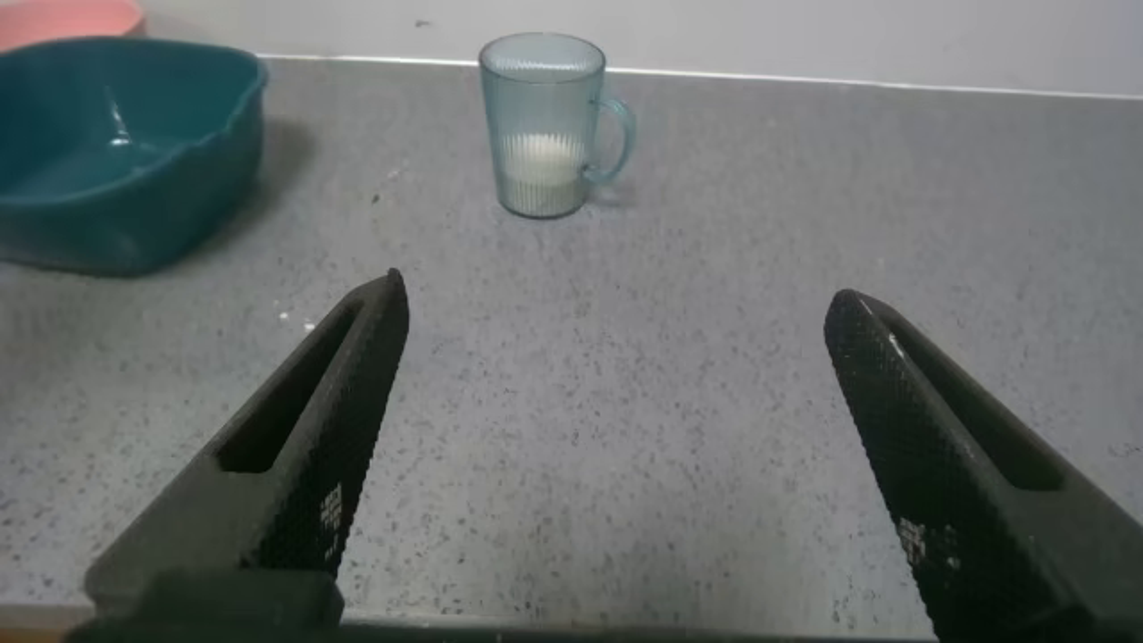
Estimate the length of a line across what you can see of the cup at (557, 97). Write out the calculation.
Real size ≈ 12.9 cm
Edge pixels: (549, 34), (573, 211)
Size in the image = √((573 - 549)² + (211 - 34)²) = 179 px
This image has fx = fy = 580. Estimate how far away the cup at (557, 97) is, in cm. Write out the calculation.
Depth = focal length × real size / size in the image = 580 × 12.9 / 179 = 41.8 cm
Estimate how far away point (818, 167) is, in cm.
50.5
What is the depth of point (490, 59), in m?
0.411
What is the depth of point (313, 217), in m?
0.433
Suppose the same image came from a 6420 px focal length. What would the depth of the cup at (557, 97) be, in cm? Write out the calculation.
Depth = focal length × real size / size in the image = 6420 × 12.9 / 179 = 462.7 cm
